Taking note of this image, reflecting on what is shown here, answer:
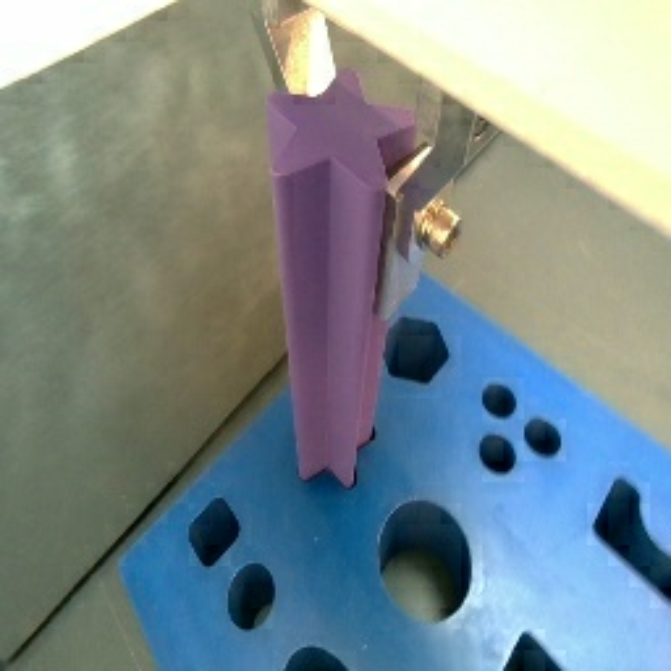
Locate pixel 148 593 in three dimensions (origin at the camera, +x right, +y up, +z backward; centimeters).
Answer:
(-8.7, -9.2, -19.6)

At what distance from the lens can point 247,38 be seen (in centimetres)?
31.2

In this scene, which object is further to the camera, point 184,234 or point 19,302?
point 184,234

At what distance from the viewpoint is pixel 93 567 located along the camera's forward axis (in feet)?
0.82

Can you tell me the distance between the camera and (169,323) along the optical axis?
273 mm

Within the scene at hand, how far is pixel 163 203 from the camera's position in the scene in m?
0.28

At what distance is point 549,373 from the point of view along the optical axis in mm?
238

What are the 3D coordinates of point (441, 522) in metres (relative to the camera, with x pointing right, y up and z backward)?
(0.059, -0.071, -0.211)

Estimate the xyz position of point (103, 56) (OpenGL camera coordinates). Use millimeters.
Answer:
(-144, 136, -261)

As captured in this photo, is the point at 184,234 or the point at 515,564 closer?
the point at 515,564

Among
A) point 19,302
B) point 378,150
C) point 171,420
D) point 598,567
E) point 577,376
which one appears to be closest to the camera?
point 378,150

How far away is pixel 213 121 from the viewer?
0.29m

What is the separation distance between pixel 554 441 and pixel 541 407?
15 mm

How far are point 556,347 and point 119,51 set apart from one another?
345mm

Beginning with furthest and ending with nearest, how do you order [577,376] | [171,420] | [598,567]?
[577,376] > [171,420] > [598,567]

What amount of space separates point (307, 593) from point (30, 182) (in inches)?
9.20

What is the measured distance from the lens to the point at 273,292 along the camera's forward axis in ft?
1.03

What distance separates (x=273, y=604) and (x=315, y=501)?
0.04 meters

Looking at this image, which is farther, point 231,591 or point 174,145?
point 174,145

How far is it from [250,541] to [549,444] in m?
0.17

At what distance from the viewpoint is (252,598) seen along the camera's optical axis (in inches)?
8.27

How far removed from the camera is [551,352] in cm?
30.7

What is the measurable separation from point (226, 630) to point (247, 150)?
239mm
